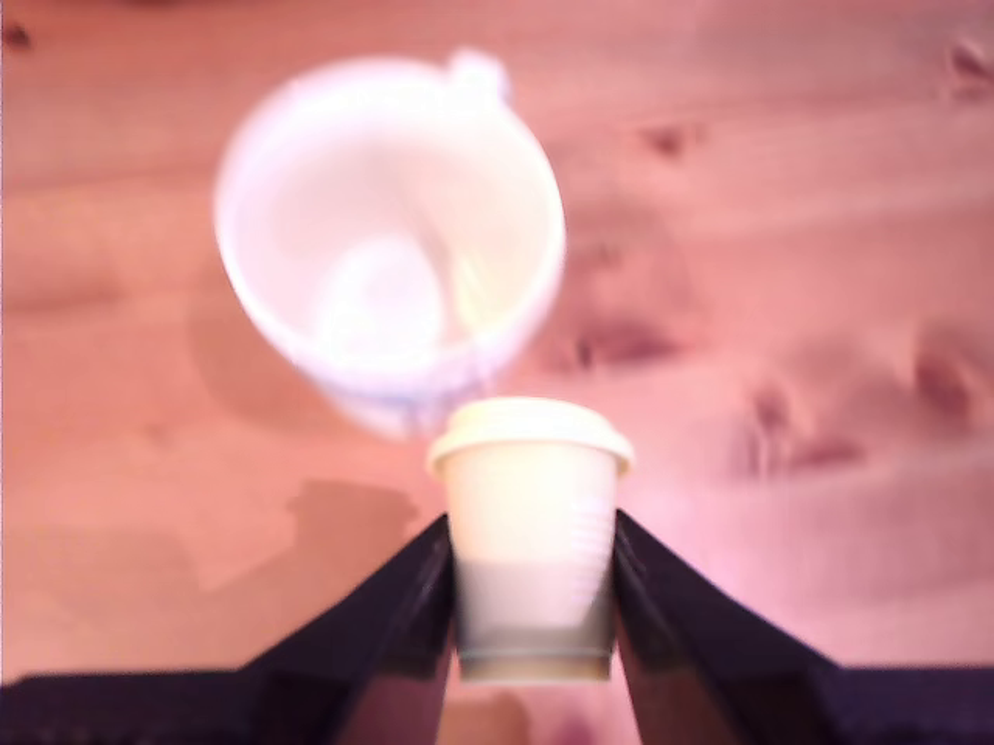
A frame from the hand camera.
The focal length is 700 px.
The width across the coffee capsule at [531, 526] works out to 2.7 cm.
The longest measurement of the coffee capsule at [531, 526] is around 4.3 cm.
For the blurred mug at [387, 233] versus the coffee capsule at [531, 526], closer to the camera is the coffee capsule.
